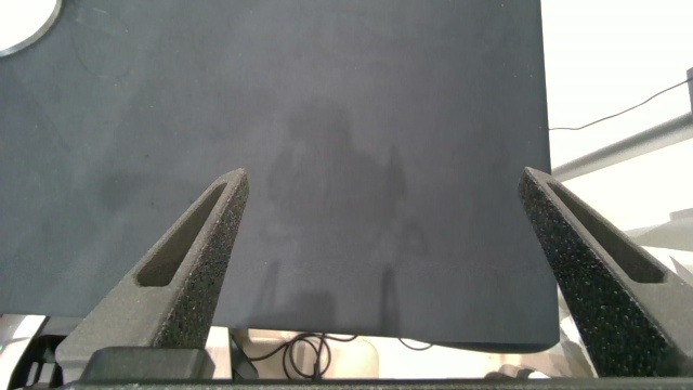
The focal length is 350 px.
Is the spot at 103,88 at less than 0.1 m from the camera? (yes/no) No.
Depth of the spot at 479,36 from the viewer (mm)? About 413 mm.
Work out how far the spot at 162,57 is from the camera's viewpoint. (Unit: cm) Its depth is about 34.2 cm.
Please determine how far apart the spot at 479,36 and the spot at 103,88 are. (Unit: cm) Looks like 40.2 cm.
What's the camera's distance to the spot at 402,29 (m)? Estimated at 0.397 m.
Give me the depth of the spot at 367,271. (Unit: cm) I'd say 33.0 cm.
